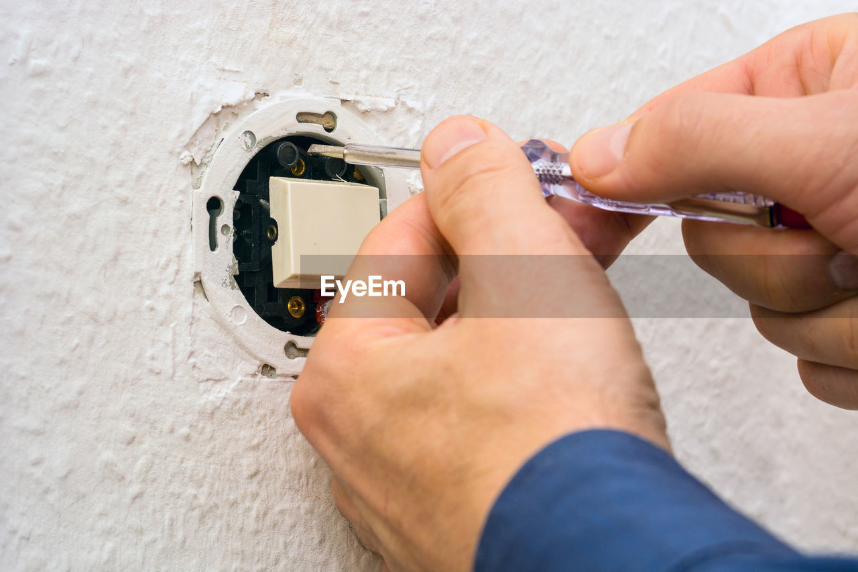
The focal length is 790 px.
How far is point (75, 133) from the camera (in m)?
0.186
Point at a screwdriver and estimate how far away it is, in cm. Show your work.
Location: (568, 187)
Endpoints: (311, 146), (808, 225)
Size in pixels = √((808 − 311)² + (225 − 146)²) = 503 px
Real size ≈ 11.8 cm
Depth = focal length × real size / size in pixels = 790 × 11.8 / 503 = 18.5 cm
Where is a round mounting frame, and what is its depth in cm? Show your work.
Location: (222, 228)
Endpoints: (230, 330), (299, 98)
Size in pixels = √((299 − 230)² + (330 − 98)²) = 242 px
Real size ≈ 6.2 cm
Depth = focal length × real size / size in pixels = 790 × 6.2 / 242 = 20.2 cm
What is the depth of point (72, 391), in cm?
18.2
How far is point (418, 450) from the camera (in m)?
0.150
